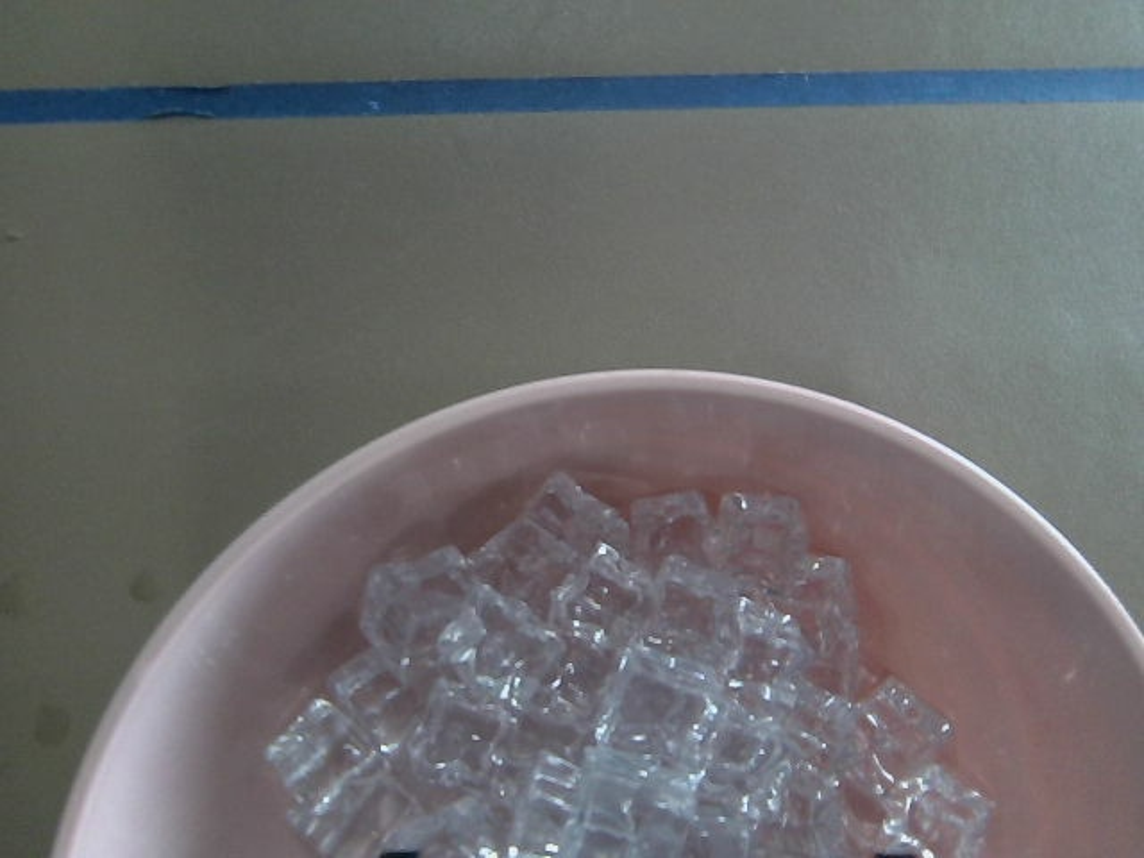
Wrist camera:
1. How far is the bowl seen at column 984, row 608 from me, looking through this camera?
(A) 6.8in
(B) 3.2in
A
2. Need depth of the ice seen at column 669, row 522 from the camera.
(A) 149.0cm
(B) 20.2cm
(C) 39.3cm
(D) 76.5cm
B
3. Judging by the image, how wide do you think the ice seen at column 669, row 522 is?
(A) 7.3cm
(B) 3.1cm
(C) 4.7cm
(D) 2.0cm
D
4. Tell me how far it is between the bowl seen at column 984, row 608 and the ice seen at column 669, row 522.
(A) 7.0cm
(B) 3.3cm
A
